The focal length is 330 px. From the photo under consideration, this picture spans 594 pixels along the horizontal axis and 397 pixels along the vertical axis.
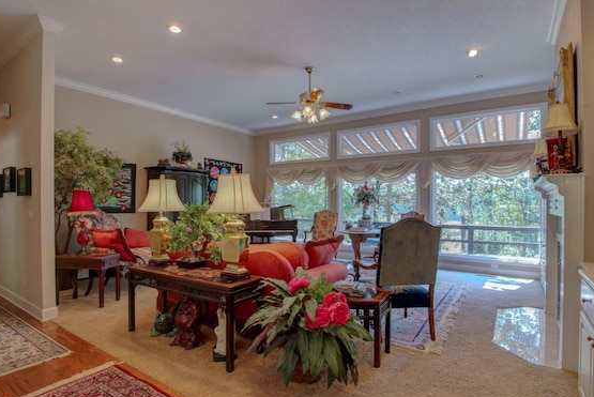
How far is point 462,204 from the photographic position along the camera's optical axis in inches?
246

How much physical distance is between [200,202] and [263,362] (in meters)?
4.56

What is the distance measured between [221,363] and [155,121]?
528 centimetres

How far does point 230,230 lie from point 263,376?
110cm

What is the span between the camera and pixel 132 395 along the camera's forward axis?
206 cm

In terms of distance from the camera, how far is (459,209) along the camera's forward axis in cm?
627

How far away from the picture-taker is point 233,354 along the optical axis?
2.40 m

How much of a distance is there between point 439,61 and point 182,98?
433 centimetres

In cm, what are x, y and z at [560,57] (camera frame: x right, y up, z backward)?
(237, 127, -301)

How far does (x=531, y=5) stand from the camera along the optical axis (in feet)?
10.6

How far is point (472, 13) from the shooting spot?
338cm

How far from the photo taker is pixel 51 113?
3518 mm

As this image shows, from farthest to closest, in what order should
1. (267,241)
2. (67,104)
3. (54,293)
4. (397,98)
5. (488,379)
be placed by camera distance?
1. (267,241)
2. (397,98)
3. (67,104)
4. (54,293)
5. (488,379)

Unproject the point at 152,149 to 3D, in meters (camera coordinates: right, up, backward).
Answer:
(-2.80, 0.95, -6.33)

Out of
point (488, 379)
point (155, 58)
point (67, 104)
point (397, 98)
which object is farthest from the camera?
point (397, 98)

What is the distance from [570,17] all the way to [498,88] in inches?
120

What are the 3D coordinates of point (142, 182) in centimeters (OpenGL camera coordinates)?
(-292, 30, -617)

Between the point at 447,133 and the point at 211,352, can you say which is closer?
the point at 211,352

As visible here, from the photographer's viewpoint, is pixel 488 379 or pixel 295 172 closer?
pixel 488 379

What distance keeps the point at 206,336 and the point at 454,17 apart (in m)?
4.06

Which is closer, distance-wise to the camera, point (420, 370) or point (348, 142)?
point (420, 370)

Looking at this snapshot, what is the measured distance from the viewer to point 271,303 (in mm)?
2414

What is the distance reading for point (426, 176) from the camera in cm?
640
